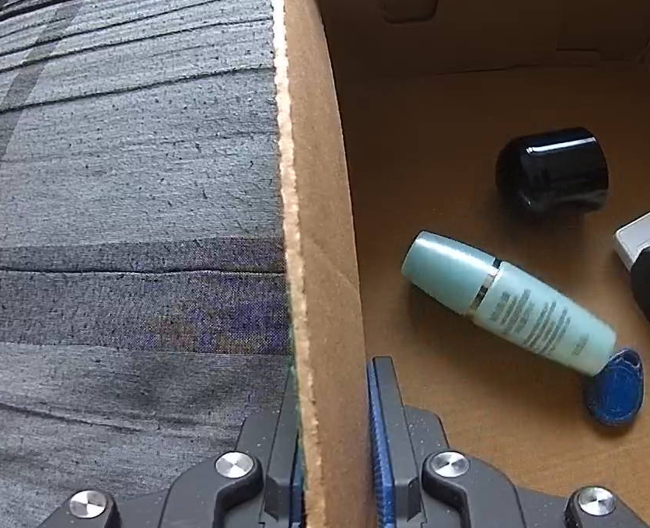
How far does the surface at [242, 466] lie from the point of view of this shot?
3.1in
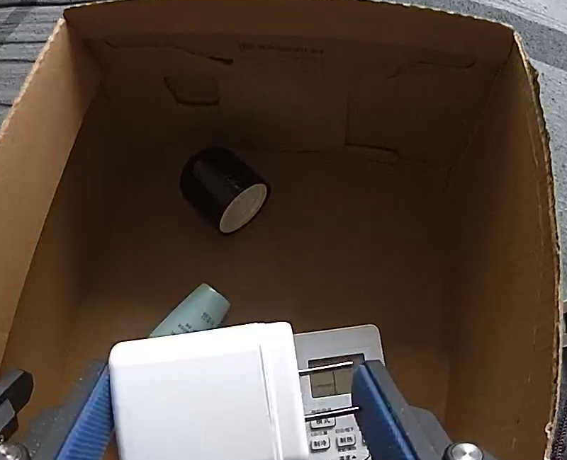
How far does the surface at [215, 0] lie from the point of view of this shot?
6.8in
